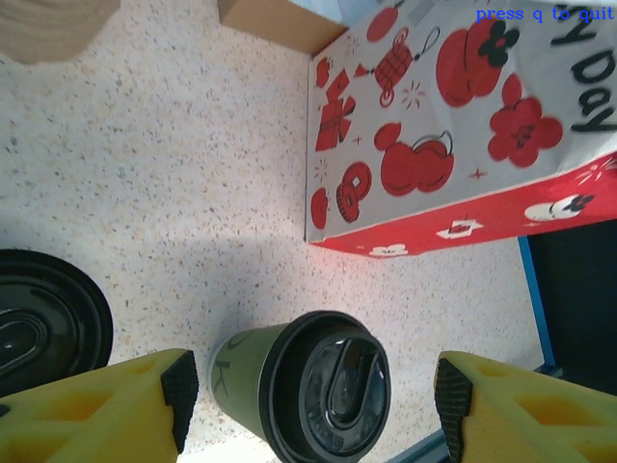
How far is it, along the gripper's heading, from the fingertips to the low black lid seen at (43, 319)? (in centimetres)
around 8.1 cm

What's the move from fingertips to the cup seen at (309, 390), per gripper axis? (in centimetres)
0.2 cm to the left; 8.7 cm down; 6.6 cm forward

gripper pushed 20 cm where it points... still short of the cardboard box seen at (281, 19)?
yes

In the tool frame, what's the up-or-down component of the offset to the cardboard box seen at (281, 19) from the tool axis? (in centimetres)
9.1 cm up

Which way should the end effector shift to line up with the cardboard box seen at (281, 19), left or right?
left

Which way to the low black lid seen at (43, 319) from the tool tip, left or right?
left

